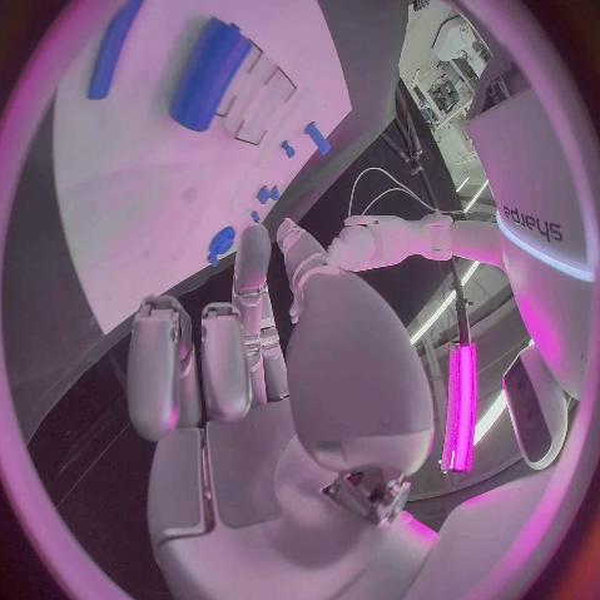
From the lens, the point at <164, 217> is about 14.5 cm away.
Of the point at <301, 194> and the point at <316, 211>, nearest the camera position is the point at <301, 194>.
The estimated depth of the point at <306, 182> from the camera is 43.2 cm.
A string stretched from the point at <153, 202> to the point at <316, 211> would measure 69.7 cm.
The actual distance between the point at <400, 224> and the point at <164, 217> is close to 48.9 cm.
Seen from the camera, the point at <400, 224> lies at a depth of 38.5 cm.
